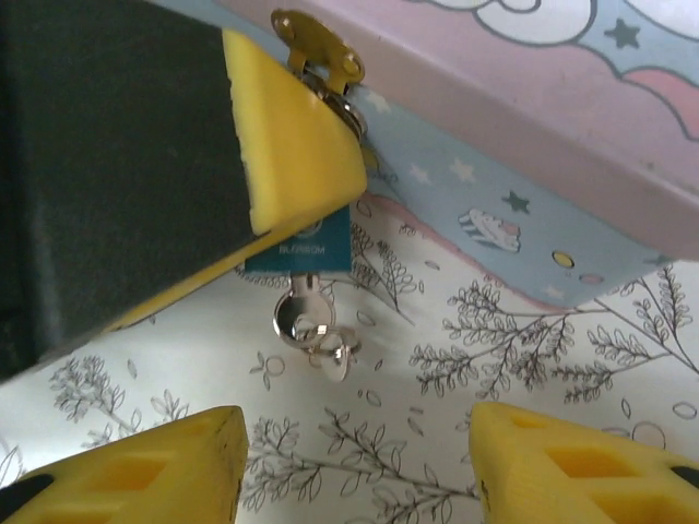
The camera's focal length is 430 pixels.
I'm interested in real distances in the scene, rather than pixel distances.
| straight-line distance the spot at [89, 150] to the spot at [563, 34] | 8 cm |
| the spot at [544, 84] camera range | 7 cm |
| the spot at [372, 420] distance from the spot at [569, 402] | 6 cm |
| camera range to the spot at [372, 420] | 12 cm |
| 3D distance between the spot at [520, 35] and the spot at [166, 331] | 12 cm |
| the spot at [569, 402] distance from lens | 12 cm |
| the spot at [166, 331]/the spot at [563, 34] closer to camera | the spot at [563, 34] |
